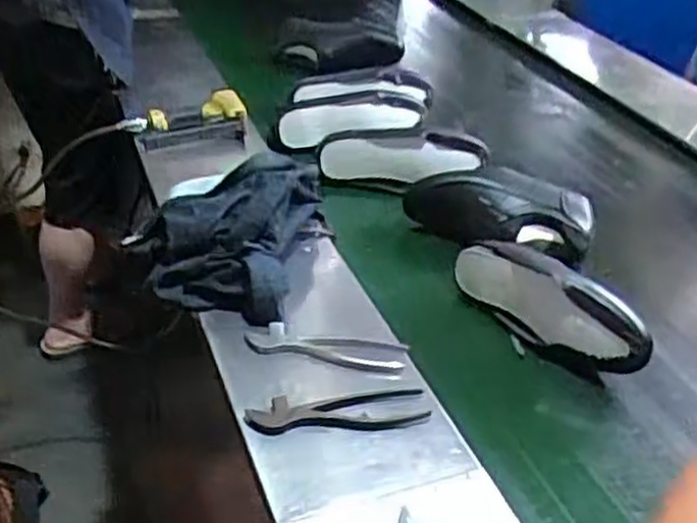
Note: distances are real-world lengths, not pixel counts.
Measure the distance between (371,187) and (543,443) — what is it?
0.571 m

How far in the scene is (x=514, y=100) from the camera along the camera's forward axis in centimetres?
183.0

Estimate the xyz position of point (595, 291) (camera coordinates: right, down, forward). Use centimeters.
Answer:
(29.8, 3.7, 93.7)

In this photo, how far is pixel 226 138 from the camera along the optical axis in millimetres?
1386

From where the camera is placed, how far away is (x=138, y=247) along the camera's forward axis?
1042mm

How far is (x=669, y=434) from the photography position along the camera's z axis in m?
0.916

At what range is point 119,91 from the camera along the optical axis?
1548 mm

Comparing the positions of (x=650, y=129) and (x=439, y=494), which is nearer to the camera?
(x=439, y=494)

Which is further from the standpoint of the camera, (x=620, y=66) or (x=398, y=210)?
(x=620, y=66)

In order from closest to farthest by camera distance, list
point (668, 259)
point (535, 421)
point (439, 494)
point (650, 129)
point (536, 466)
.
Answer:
point (439, 494) < point (536, 466) < point (535, 421) < point (668, 259) < point (650, 129)

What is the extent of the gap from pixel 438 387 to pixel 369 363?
0.089 m

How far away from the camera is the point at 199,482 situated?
155.0 cm

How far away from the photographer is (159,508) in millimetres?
1522

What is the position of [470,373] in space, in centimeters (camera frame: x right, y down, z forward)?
(15.3, 14.2, 96.5)

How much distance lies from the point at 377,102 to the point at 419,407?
0.757 m

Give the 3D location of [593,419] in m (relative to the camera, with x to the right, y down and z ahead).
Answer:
(0.301, 0.195, 0.936)

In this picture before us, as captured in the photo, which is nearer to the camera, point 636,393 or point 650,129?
point 636,393

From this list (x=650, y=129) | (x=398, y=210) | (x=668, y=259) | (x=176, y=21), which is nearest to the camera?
(x=398, y=210)

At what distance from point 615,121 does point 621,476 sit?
0.975 metres

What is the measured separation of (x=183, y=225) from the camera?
1013 mm

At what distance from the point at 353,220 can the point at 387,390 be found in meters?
0.418

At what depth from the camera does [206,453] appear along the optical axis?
5.220 ft

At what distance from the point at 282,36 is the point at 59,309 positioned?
941 mm
